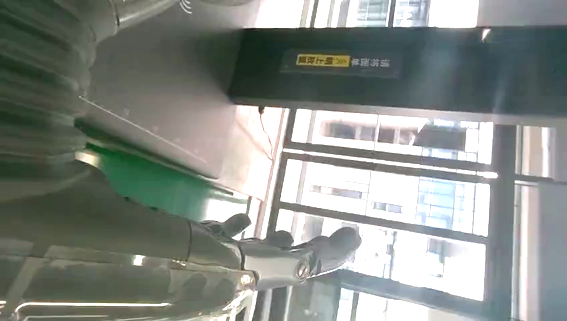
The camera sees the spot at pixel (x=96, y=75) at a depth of 0.266 m.
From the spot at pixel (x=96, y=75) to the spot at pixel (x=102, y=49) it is 0.025 m.
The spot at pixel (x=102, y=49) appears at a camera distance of 0.268 m.
